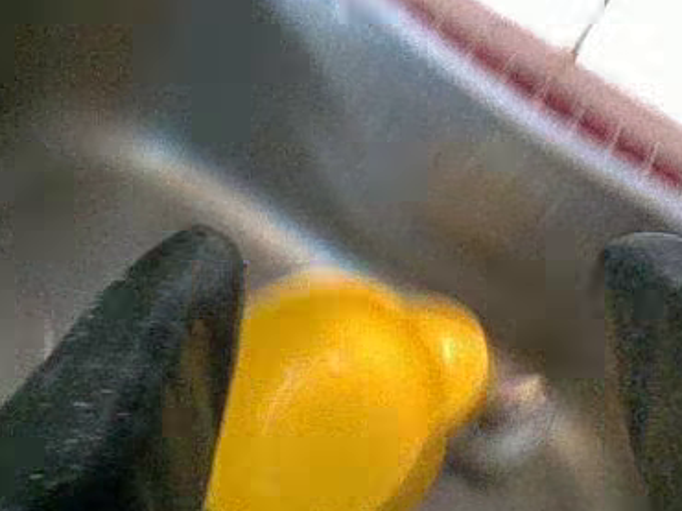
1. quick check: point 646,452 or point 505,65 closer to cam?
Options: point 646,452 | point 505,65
point 646,452
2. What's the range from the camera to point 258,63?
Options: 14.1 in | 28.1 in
14.1 in
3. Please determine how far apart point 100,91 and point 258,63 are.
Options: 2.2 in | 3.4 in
3.4 in
